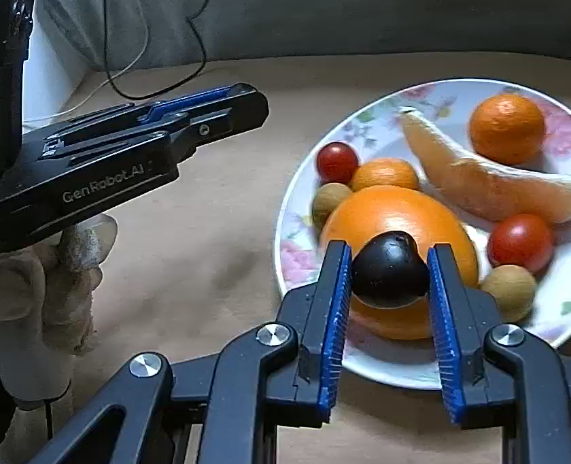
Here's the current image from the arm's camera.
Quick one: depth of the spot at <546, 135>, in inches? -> approximately 6.9 inches
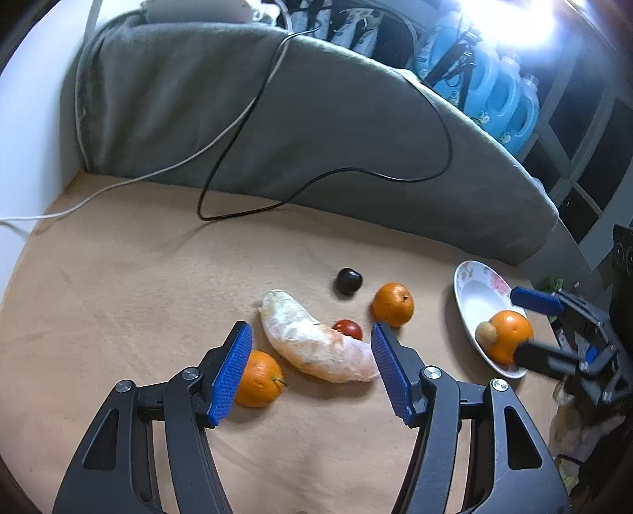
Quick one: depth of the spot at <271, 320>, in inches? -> approximately 6.5 inches
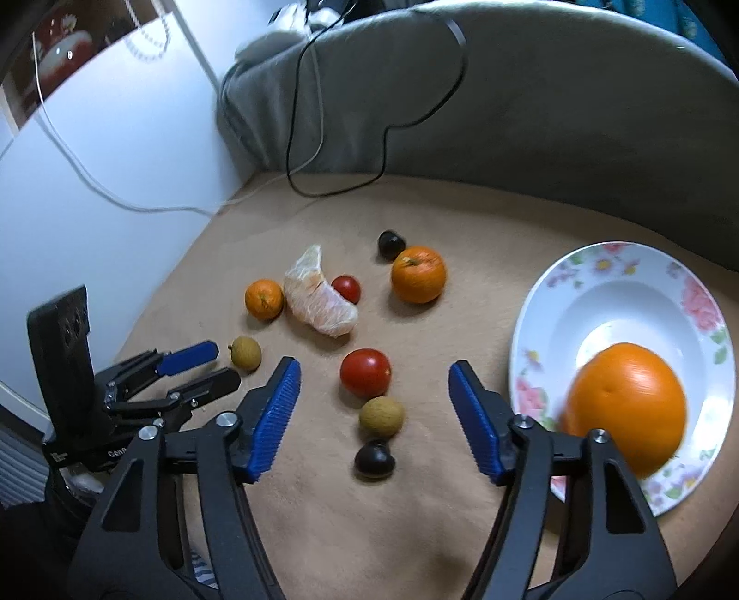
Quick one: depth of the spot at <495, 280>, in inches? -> approximately 7.9 inches
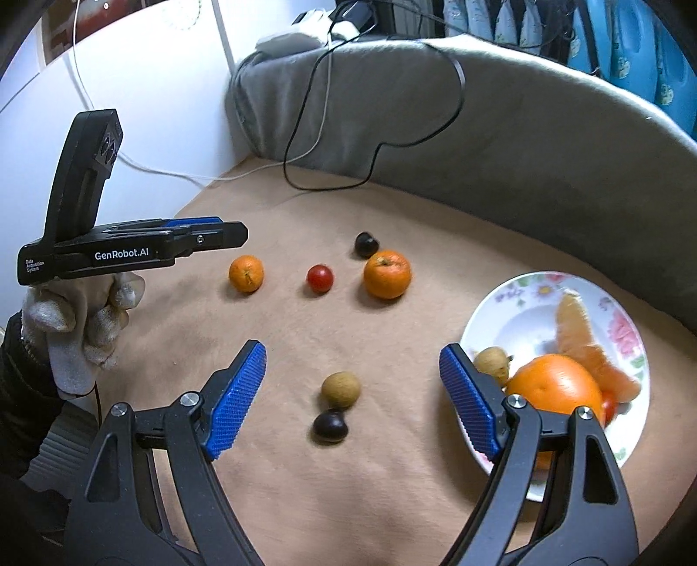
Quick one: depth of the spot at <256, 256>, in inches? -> approximately 11.5 inches
